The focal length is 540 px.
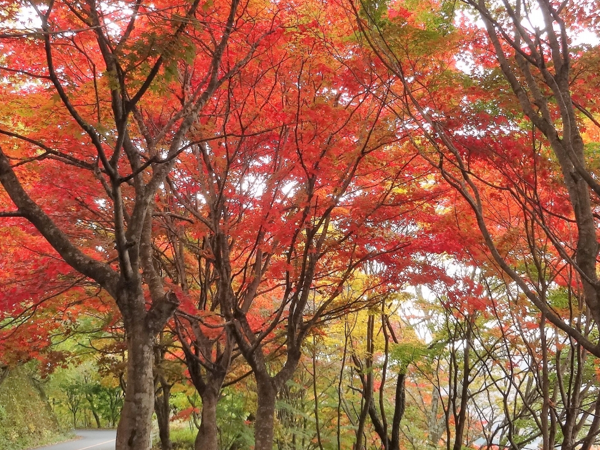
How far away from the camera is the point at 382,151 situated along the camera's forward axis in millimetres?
9176

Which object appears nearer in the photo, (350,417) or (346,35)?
(346,35)

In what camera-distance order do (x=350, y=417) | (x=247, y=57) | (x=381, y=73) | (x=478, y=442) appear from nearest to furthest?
(x=247, y=57)
(x=381, y=73)
(x=350, y=417)
(x=478, y=442)

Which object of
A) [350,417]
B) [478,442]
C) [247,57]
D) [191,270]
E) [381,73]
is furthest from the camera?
[478,442]

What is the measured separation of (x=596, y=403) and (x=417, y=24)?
772cm

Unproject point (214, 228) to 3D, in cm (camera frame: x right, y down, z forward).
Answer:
(-124, 4, 784)

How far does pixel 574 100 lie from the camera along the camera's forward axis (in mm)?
7917

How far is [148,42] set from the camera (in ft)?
16.0

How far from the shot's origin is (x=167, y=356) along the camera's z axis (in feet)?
52.4

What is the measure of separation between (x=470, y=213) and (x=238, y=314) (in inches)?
173

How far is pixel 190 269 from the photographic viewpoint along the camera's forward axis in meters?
11.7

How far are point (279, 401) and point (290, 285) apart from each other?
6536 mm

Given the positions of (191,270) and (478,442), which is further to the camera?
(478,442)

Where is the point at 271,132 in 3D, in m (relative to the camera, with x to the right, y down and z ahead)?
(-0.45, -1.45, 8.31)

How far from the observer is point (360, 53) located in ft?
27.1

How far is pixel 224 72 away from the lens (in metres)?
7.74

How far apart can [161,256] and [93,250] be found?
5.46 feet

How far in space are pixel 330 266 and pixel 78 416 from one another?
40000 millimetres

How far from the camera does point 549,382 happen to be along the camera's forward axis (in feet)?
36.3

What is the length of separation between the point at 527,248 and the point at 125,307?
7.99 m

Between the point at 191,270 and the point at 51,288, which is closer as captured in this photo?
the point at 51,288

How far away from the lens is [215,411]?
10476 millimetres

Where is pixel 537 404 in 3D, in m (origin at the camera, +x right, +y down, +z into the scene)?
(6.32, 4.74, 14.71)
